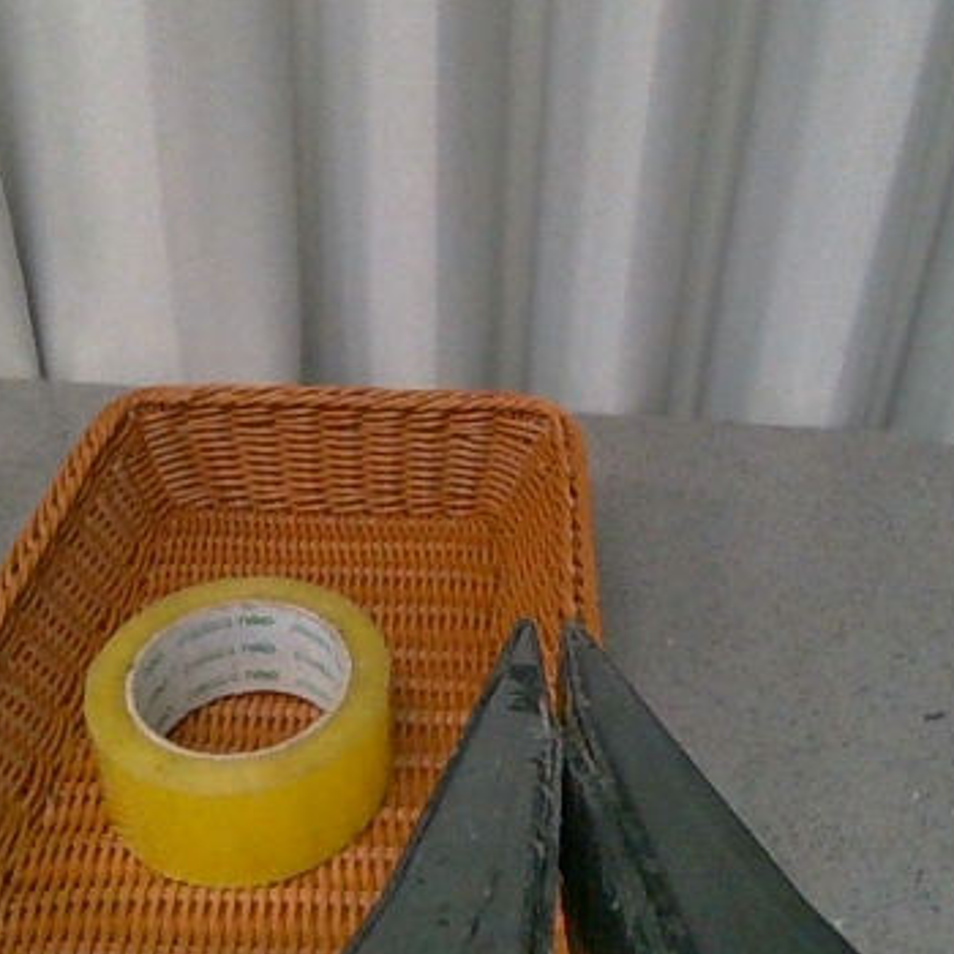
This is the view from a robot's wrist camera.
In terms of width, is the tape smaller than 50 millimetres?
Answer: no
Must the tape go left or right to be in the horizontal centre of the picture?
Answer: right
